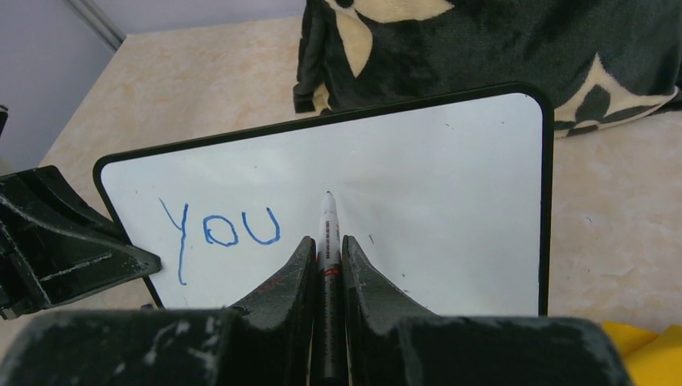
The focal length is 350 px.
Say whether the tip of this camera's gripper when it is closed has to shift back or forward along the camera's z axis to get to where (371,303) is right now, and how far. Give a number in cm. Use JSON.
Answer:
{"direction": "back", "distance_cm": 7.0}

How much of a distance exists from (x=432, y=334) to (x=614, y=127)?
0.43 m

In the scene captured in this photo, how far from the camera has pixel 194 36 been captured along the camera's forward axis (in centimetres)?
64.9

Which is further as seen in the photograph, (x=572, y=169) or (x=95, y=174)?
(x=572, y=169)

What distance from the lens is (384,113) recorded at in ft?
0.66

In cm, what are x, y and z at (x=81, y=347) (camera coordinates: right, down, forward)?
(-2.4, 1.4, 3.2)

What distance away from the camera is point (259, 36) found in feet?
1.95

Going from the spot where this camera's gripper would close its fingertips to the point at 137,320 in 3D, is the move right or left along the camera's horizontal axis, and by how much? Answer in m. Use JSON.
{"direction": "left", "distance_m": 0.016}

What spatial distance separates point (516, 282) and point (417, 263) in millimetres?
68

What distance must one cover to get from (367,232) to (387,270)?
3.4cm

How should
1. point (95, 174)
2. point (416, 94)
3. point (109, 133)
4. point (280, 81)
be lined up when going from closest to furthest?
1. point (95, 174)
2. point (416, 94)
3. point (280, 81)
4. point (109, 133)

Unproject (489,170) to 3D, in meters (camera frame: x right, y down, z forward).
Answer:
(0.088, -0.015, 0.206)

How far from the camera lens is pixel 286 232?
244mm

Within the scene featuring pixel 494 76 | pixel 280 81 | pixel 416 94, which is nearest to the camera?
pixel 494 76

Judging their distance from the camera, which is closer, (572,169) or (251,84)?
(572,169)

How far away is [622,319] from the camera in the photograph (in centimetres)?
28.0

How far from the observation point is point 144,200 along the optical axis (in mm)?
251

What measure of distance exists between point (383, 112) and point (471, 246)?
0.11 meters

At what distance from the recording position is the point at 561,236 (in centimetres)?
32.0

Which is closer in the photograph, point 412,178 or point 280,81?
point 412,178

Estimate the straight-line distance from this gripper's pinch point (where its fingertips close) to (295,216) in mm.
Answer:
93

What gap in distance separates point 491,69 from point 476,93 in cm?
11.4

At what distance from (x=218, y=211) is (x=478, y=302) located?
0.643ft

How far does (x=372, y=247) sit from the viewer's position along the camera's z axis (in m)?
0.24

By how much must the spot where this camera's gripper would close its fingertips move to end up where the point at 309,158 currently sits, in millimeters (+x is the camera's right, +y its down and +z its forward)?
(-16, -44, 69)

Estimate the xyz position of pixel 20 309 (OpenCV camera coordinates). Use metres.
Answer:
(-0.228, 0.081, 0.244)

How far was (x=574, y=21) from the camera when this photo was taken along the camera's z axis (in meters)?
0.25
